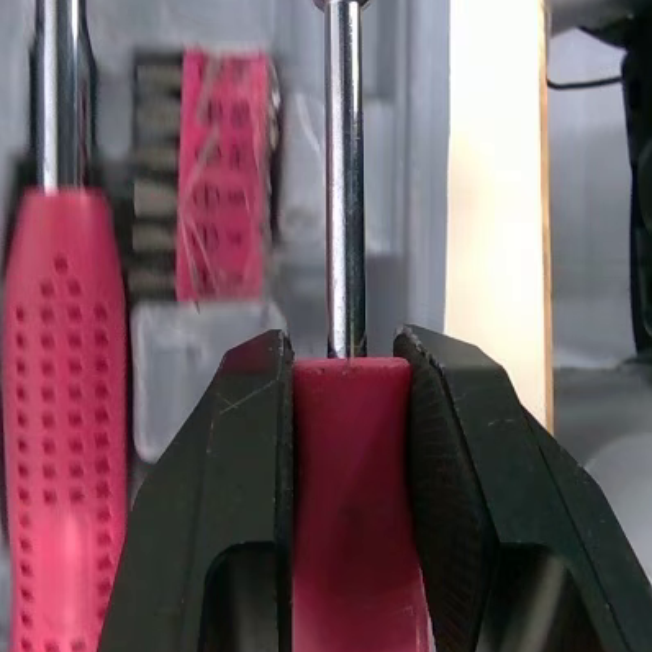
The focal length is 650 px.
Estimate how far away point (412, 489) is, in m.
0.082
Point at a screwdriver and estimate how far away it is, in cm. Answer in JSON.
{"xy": [64, 326], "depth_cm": 11.4}
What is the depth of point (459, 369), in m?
0.078
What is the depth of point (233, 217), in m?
0.123
